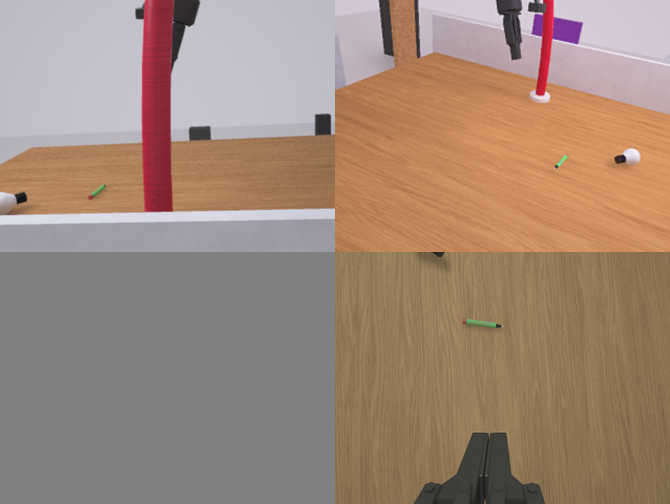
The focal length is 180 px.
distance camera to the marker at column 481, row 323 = 418 mm
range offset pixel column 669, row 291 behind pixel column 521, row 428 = 87 mm
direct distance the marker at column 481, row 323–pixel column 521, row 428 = 256 mm
